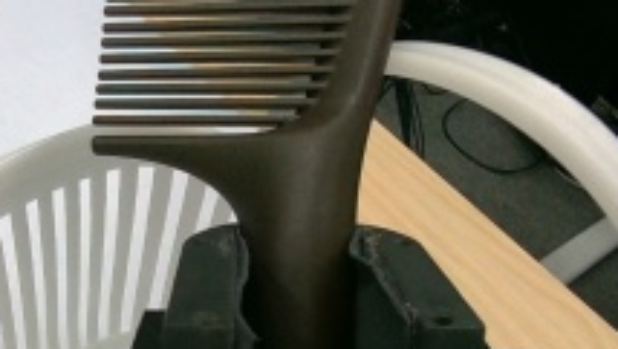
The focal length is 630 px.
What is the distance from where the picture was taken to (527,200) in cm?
150.4

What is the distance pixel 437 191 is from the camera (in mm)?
342

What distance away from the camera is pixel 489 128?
1675mm

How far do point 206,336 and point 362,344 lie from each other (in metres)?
0.028

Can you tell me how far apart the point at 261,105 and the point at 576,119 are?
0.146ft

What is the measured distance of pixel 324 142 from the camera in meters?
0.089

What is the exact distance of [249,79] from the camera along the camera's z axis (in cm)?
9.2

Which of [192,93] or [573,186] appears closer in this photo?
[192,93]

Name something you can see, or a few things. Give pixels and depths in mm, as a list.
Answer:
- dark comb (270, 56): 93 mm

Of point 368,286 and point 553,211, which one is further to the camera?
point 553,211

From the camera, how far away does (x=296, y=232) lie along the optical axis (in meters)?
0.088

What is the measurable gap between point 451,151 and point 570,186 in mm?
310

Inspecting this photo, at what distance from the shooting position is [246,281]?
9.0 centimetres

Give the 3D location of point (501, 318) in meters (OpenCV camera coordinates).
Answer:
(0.088, 0.067, 0.294)

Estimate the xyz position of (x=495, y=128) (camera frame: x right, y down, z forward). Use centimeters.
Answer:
(47.1, -11.3, 168.4)

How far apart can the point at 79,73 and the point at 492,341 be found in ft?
0.744

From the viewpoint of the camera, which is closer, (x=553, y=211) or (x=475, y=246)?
(x=475, y=246)

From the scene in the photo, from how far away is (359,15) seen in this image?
9.2 centimetres
